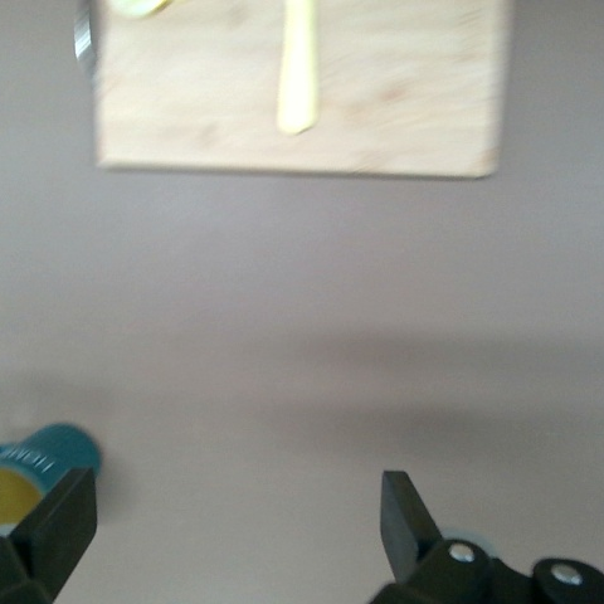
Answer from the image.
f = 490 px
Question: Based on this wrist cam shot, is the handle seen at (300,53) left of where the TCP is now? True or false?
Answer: False

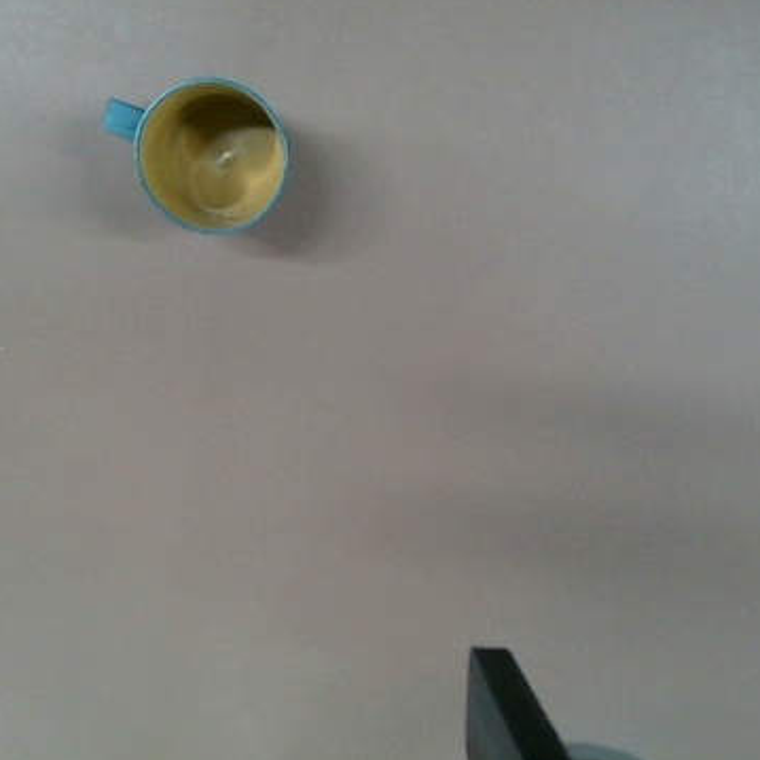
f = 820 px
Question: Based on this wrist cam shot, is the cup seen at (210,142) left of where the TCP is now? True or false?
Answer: True

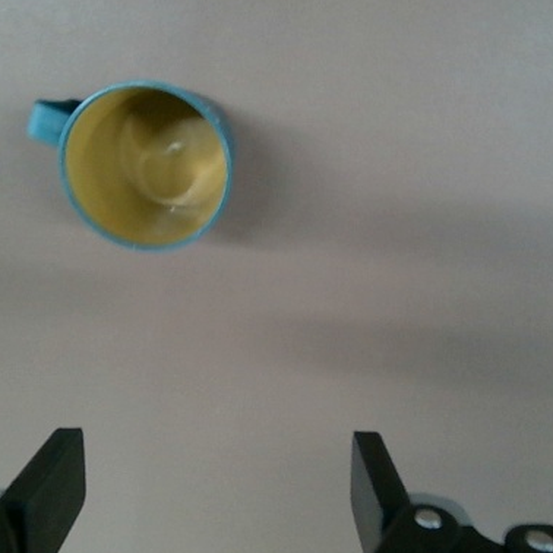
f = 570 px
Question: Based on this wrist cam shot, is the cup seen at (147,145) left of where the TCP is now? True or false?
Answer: True

